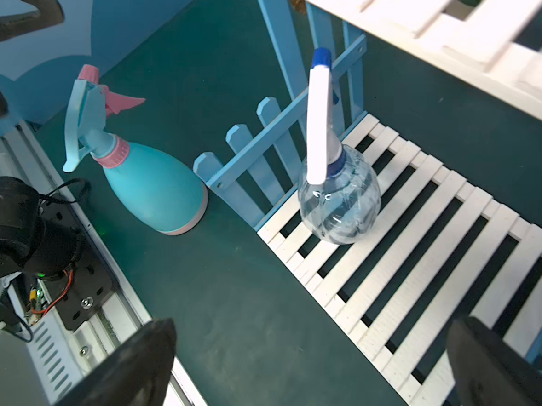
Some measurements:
(1) For the teal egg-shaped spray bottle at 156,186, what's the left/right correction for the gripper in mm?
Solution: left: 171 mm
(2) The teal egg-shaped spray bottle at 156,186 — depth in mm?
Solution: approx. 355 mm
